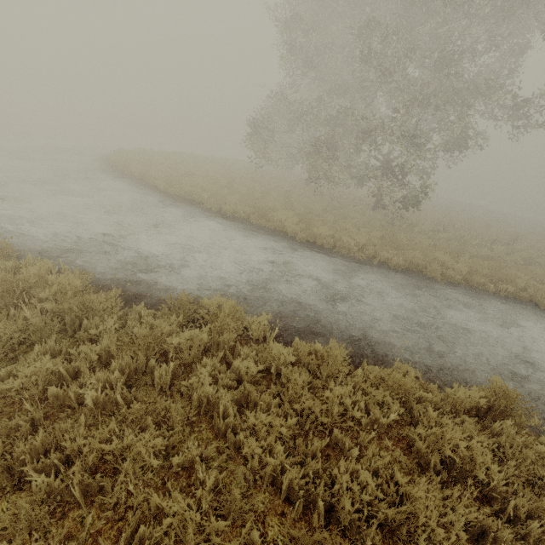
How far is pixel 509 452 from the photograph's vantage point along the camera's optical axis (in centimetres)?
354

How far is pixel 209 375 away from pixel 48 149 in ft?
76.8

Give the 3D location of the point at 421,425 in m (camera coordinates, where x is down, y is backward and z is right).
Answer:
(2.16, -3.85, 2.10)

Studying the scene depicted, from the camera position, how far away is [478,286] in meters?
10.3

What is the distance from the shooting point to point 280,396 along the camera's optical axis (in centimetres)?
411

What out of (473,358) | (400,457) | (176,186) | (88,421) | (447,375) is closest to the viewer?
(88,421)

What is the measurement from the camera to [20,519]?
7.13 ft

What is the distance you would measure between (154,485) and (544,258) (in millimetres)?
22488

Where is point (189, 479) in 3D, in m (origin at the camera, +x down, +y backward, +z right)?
(2.22, -2.92, -0.89)

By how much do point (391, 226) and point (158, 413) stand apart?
47.3 feet

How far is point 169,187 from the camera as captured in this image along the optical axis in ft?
48.6

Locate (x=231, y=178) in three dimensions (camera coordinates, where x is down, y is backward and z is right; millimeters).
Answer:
(-6534, -18922, -2868)

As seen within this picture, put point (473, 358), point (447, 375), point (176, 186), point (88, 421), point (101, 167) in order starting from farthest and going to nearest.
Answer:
point (101, 167), point (176, 186), point (473, 358), point (447, 375), point (88, 421)

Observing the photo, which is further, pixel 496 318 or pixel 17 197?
pixel 17 197

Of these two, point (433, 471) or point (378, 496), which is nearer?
point (378, 496)

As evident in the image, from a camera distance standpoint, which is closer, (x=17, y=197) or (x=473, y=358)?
(x=473, y=358)

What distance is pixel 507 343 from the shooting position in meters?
7.09

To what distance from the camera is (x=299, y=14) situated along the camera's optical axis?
15.0 metres

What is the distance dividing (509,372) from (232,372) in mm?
6058

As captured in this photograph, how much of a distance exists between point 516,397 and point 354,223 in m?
11.6

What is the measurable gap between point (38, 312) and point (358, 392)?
5236 mm
